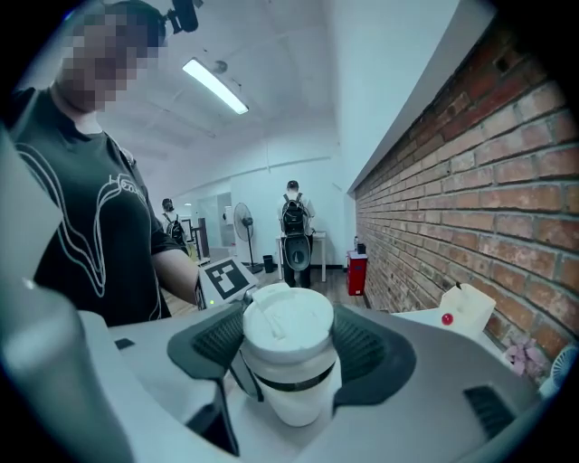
the surface at 204,147 distance from lens - 2.79 meters
the surface at 238,180 depth from viewpoint - 2.73 meters
the surface at 316,162 camera range - 2.28 meters
measured distance the surface at 316,162 to the surface at 238,180 - 1.65 meters
depth reading for the surface at 317,136 - 2.19 meters
